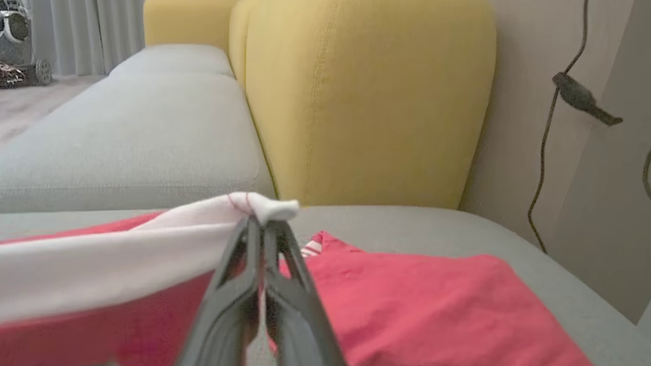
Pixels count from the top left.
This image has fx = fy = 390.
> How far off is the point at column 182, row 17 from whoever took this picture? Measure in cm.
About 258.7 centimeters
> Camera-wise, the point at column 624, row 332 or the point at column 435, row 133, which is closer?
The point at column 624, row 332
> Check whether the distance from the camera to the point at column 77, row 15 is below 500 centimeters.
Yes
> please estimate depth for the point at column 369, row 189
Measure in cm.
About 65.8 centimeters
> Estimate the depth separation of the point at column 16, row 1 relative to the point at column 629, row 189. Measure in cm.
About 209.0 centimeters
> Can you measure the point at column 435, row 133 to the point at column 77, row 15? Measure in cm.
About 363.2 centimeters
